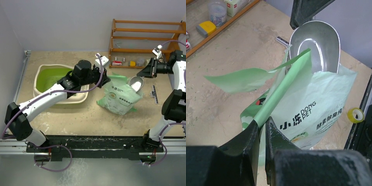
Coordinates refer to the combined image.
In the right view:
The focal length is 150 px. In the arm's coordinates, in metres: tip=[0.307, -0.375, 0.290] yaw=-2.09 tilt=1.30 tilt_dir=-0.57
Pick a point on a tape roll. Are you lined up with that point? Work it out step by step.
Tape roll: at (355, 114)
Going straight down, the gripper lands at: (263, 119)
Offset right in the image ~ 0.332 m
Offset up in the image ~ 0.109 m
Image right, in the arm's axes = (cos(yaw), sin(yaw)) = (cos(-2.09), sin(-2.09)) = (-0.496, -0.868)
Image up, in the arm's axes = (-sin(yaw), cos(yaw)) = (0.868, -0.496)
Move = offset right * image right + offset up * image up = 0.332 * (-0.496, -0.868) + 0.109 * (0.868, -0.496) = (-0.070, -0.342) m
Goal = tip + move = (0.307, -0.375) + (-0.070, -0.342) = (0.237, -0.717) m
Length of the move = sqrt((-0.070)**2 + (-0.342)**2) = 0.349 m
Lined up (within 0.02 m)? 0.349 >= 0.02, so no
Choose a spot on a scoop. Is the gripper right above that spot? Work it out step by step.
Scoop: at (318, 43)
Going straight down, the gripper lands at: (263, 119)
Offset right in the image ~ 0.093 m
Offset up in the image ~ 0.143 m
Image right, in the arm's axes = (cos(yaw), sin(yaw)) = (cos(-2.09), sin(-2.09)) = (-0.496, -0.868)
Image up, in the arm's axes = (-sin(yaw), cos(yaw)) = (0.868, -0.496)
Move = offset right * image right + offset up * image up = 0.093 * (-0.496, -0.868) + 0.143 * (0.868, -0.496) = (0.078, -0.152) m
Goal = tip + move = (0.307, -0.375) + (0.078, -0.152) = (0.385, -0.527) m
Length of the move = sqrt(0.078**2 + (-0.152)**2) = 0.171 m
Lined up (within 0.02 m)? 0.171 >= 0.02, so no
